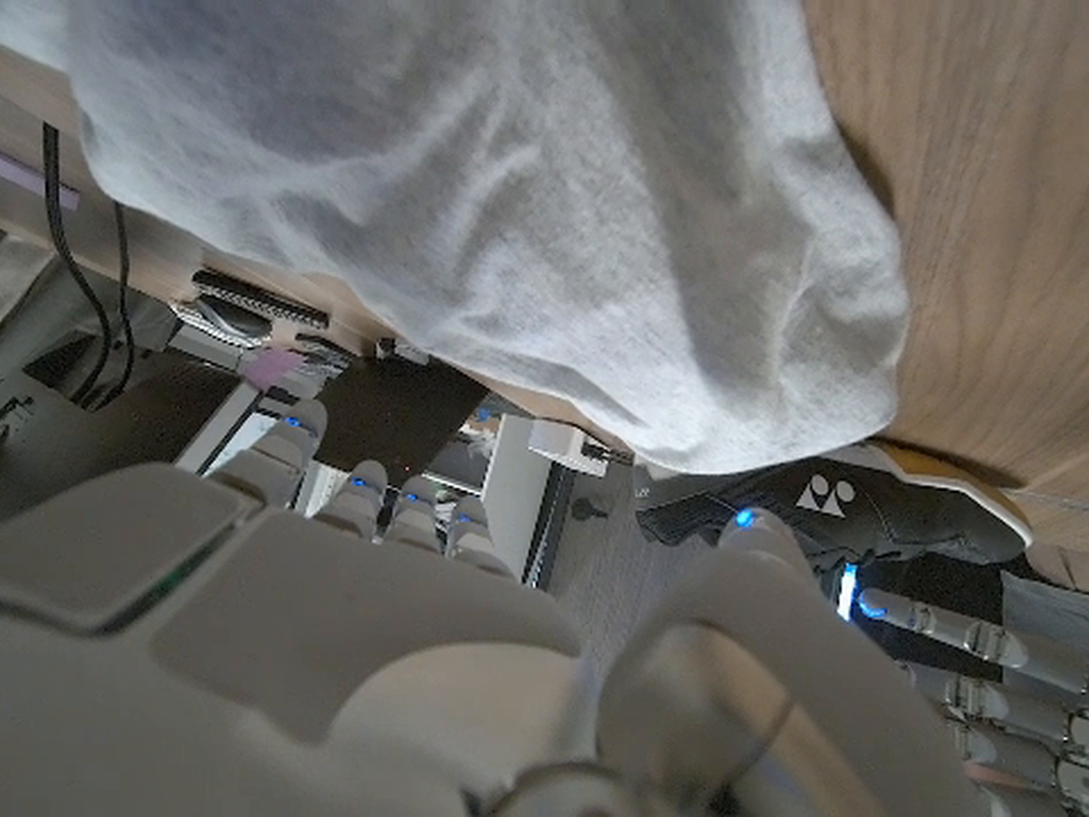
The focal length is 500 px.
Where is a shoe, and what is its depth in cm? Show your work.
Position in the image: (874, 500)
Edge pixels: (638, 519), (1007, 499)
Size in pixels = sqrt((1007 - 638)^2 + (519 - 499)^2) = 370 px
True size ≈ 26.6 cm
Depth = focal length * true size / size in pixels = 500 * 26.6 / 370 = 35.9 cm
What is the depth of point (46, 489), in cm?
48.3
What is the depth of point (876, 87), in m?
0.129
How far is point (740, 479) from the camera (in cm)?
35.3
